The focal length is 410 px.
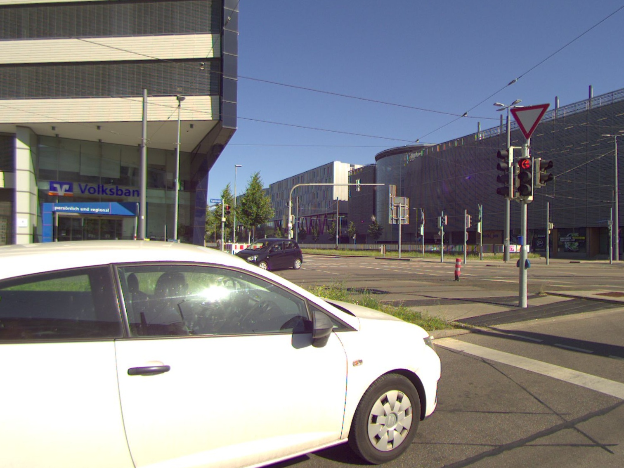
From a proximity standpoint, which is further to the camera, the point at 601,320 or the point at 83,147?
the point at 83,147

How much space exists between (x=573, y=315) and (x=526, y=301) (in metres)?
1.59

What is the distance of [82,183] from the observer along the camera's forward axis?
1210 inches

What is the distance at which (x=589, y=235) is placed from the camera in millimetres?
60676

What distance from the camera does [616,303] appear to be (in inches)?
356

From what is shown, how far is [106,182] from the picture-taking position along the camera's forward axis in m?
31.4

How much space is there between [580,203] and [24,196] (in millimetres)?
69052

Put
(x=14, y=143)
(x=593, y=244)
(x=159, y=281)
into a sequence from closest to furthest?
(x=159, y=281) → (x=14, y=143) → (x=593, y=244)

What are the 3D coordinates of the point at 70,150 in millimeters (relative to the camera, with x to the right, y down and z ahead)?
(-17847, -5931, 30799)

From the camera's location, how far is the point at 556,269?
66.6 feet

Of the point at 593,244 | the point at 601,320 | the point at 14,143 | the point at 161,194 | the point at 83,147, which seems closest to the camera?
the point at 601,320

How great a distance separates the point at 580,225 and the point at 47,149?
6875cm

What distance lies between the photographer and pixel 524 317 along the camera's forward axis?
23.9ft

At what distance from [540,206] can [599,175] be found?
9896 mm

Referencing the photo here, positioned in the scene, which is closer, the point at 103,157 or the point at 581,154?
the point at 103,157

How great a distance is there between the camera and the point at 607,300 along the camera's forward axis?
9444 millimetres

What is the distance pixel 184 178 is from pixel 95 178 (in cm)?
801

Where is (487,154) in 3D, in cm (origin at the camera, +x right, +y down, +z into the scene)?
(3380, -1471, 7706)

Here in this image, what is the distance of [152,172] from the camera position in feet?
122

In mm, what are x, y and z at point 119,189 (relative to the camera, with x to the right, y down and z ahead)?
(-14773, -3264, 31786)

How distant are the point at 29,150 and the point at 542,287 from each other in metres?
31.6

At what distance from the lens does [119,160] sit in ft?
106

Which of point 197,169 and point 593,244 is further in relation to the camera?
point 593,244
